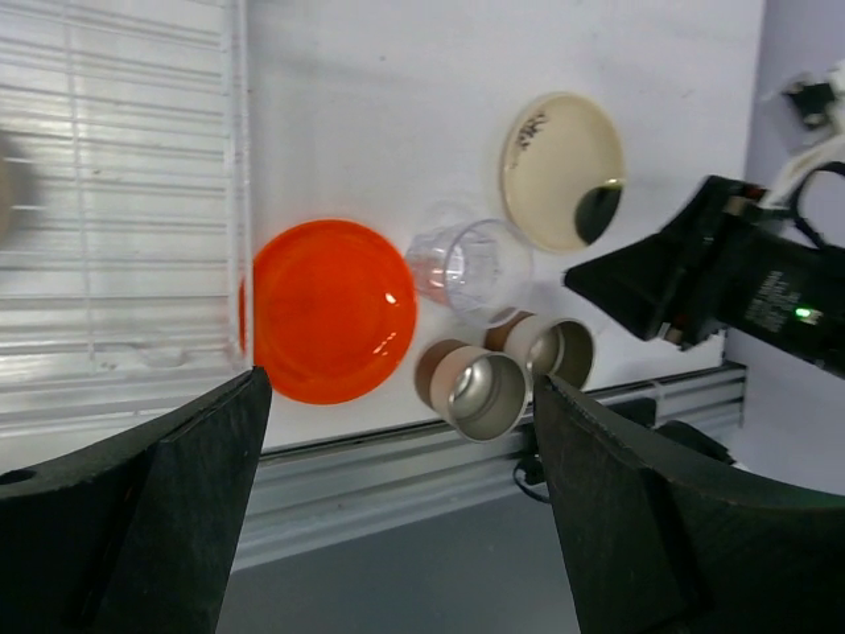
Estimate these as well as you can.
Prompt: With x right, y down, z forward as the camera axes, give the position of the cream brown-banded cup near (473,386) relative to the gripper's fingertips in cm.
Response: (5.5, 4.4, 33.7)

